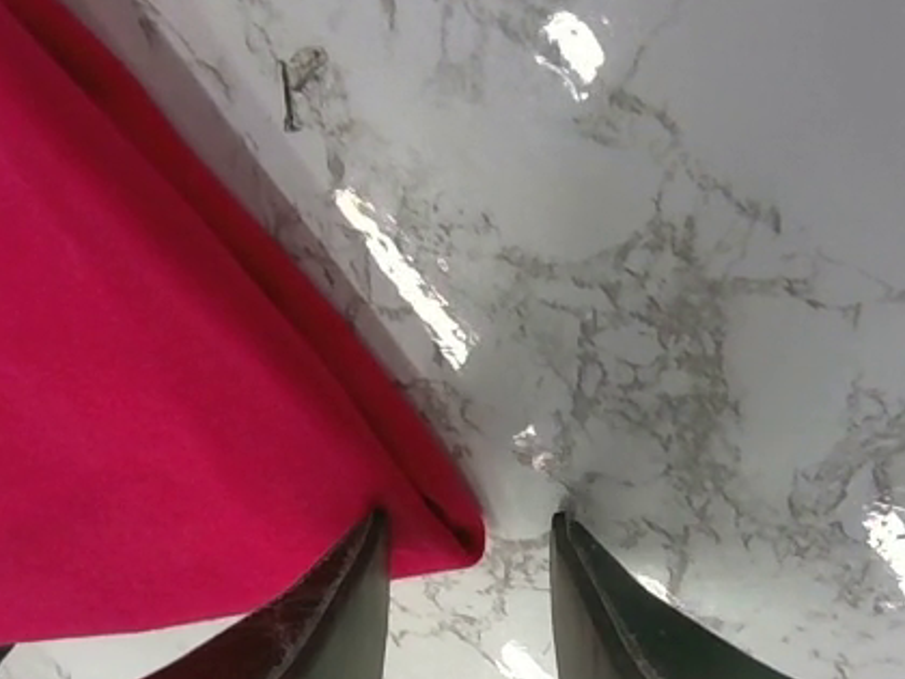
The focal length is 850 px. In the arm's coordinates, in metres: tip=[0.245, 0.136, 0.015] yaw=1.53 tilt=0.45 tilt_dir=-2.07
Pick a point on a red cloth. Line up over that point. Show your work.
Red cloth: at (87, 412)
Where the gripper would land: (477, 521)
Gap right in the picture ≈ -0.082 m
Gap up in the picture ≈ 0.006 m
Picture right, in the arm's axes = (cos(yaw), sin(yaw)) = (cos(1.53), sin(1.53)) = (0.041, 0.999)
Picture up, in the arm's axes = (-sin(yaw), cos(yaw)) = (-0.999, 0.041)
Move = gap right × picture right + gap up × picture up = -0.082 × (0.041, 0.999) + 0.006 × (-0.999, 0.041) = (-0.009, -0.082) m
New position = tip + move = (0.245, 0.136) + (-0.009, -0.082) = (0.236, 0.054) m
Distance to move = √((-0.009)² + (-0.082)²) = 0.082 m
Already lined up (within 0.02 m)? 0.082 ≥ 0.02, so no
